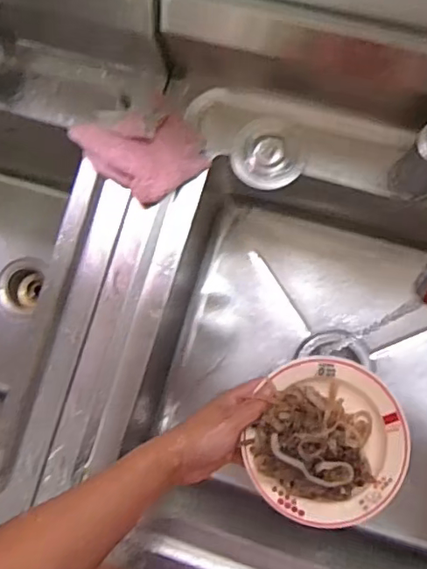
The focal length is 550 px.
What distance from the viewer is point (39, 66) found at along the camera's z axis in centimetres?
64.3

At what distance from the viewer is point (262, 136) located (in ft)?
1.968

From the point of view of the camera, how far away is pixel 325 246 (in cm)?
78.4

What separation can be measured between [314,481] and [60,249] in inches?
14.38

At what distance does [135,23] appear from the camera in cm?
53.8

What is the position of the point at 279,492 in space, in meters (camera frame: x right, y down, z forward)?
(0.060, 0.189, 0.497)

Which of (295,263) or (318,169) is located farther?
(295,263)

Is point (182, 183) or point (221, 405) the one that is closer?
point (221, 405)

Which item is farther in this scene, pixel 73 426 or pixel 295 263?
pixel 295 263

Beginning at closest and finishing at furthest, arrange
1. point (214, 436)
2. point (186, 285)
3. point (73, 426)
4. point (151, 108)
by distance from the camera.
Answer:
point (214, 436) < point (73, 426) < point (151, 108) < point (186, 285)

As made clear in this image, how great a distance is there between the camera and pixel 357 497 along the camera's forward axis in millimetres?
485

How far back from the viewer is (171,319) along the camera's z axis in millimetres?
752

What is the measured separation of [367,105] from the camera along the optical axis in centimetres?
64.8

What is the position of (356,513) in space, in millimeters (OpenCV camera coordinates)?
(125, 201, 480)

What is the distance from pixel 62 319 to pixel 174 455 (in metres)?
0.206

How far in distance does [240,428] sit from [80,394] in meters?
0.190

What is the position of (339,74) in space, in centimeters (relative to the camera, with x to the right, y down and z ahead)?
(14.3, -23.8, 62.9)

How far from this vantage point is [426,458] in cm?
74.9

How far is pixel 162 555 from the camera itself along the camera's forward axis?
56.2cm

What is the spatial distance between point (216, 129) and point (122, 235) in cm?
16.5

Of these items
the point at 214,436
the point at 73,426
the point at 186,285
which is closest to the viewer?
the point at 214,436

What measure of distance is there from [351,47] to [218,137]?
176mm

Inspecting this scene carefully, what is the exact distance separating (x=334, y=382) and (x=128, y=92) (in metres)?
0.398
